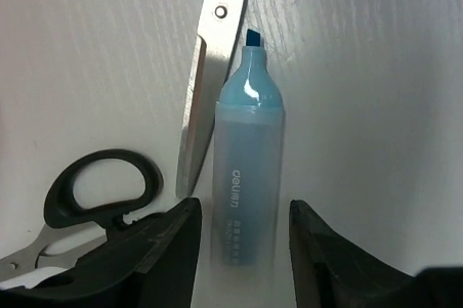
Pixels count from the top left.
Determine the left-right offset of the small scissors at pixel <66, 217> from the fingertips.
72 millimetres to the left.
